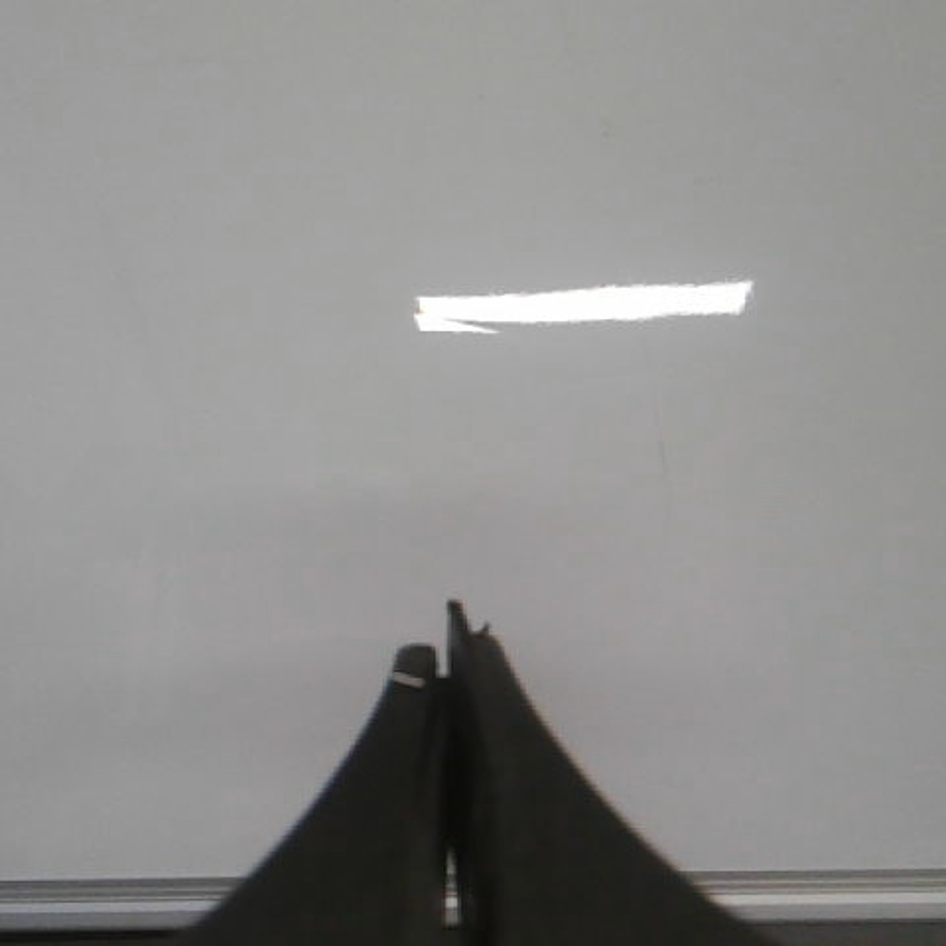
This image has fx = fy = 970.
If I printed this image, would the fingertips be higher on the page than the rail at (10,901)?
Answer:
yes
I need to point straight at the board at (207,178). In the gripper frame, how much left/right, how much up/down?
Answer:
8.6 cm to the left, 4.0 cm up
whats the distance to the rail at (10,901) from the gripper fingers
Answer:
33.4 cm
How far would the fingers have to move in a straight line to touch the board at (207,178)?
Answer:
27.7 cm
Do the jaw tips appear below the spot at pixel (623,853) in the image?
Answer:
no
